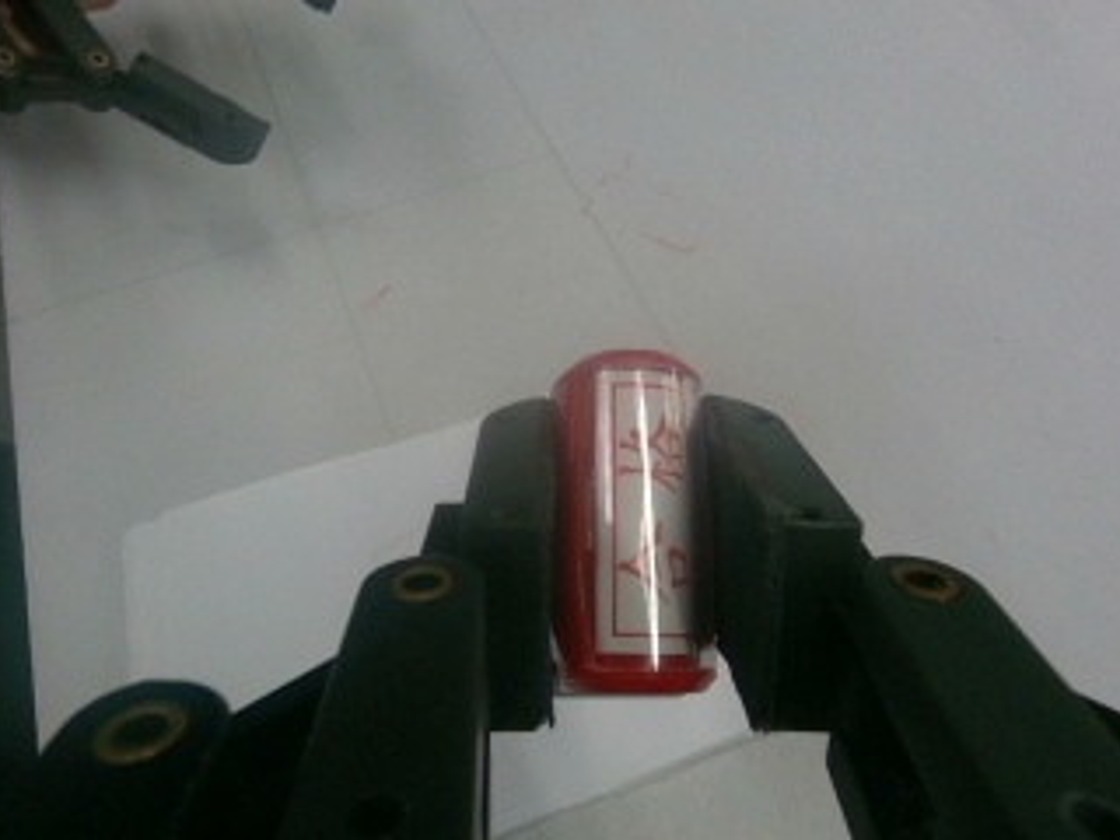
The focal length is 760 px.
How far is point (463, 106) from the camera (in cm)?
30.0
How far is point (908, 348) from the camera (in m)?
0.241
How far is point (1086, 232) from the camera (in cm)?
26.4
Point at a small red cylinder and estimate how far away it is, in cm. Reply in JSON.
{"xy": [628, 635], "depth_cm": 9.0}
